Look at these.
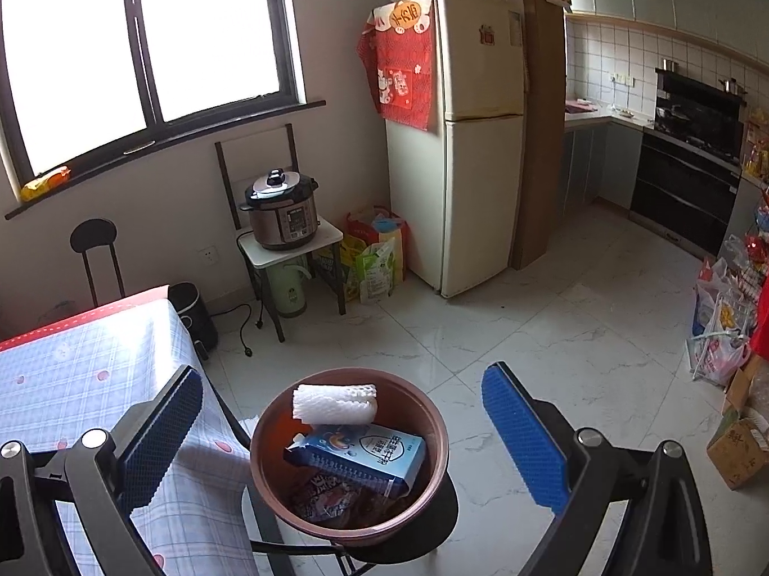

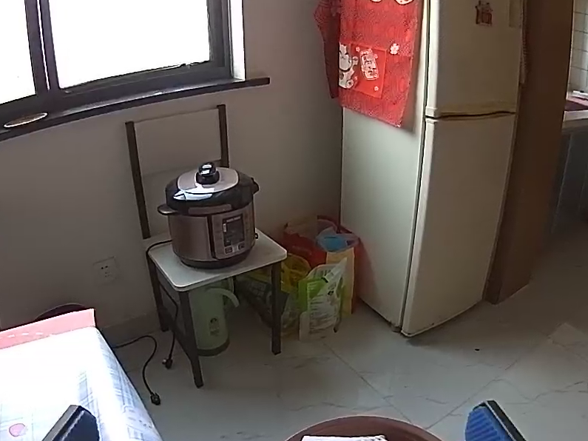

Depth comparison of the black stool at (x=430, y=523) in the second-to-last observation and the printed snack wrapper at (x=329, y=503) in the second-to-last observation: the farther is the black stool.
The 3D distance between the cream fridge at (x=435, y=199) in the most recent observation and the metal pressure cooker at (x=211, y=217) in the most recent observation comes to 28.7 in.
